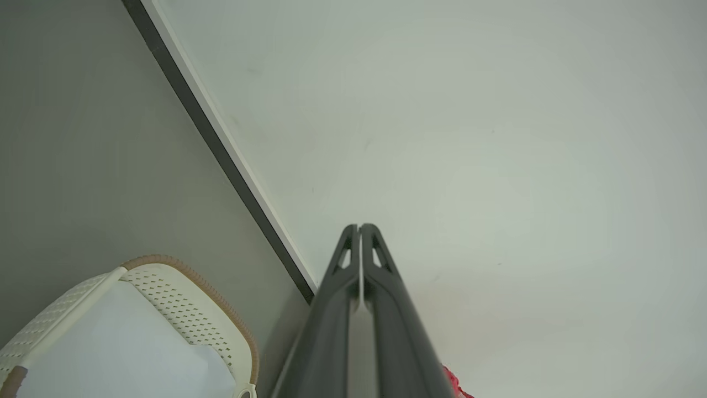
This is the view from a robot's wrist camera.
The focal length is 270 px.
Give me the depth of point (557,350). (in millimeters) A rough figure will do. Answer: 835
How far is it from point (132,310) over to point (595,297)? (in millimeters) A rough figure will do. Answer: 1018
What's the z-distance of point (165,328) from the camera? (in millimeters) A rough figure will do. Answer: 421
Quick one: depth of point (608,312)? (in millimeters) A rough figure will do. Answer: 713
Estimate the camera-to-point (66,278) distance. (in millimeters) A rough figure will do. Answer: 354
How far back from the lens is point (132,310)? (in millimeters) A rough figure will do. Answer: 374
